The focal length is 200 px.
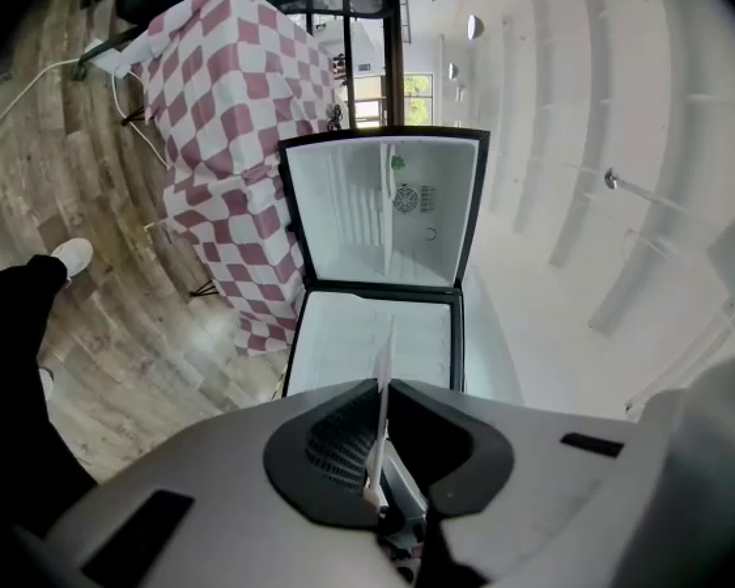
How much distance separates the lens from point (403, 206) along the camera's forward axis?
596 millimetres

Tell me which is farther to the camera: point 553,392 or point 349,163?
point 553,392

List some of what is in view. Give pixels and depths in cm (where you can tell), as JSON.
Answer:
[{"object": "fridge", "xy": [383, 208]}, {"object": "plate", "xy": [383, 411], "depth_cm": 10.0}]

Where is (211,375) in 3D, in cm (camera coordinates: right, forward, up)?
(-95.2, 99.7, -49.7)

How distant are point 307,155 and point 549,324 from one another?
2.905 meters

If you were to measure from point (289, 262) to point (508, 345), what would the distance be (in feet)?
7.611

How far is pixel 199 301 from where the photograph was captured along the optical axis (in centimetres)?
91.1

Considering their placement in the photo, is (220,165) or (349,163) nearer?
(220,165)

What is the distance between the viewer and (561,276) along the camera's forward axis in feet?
7.459

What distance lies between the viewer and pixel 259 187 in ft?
1.241

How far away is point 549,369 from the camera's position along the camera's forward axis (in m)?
1.493

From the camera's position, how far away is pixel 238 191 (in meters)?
0.362

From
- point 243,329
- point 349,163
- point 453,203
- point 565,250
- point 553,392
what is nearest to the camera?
point 453,203

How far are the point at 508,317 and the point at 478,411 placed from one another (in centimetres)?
268.4

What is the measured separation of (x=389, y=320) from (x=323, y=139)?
1.494 feet

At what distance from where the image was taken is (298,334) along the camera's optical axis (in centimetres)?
48.0

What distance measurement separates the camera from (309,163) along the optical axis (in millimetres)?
451

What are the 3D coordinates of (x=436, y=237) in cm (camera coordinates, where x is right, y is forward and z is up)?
(24.1, 65.1, 19.9)
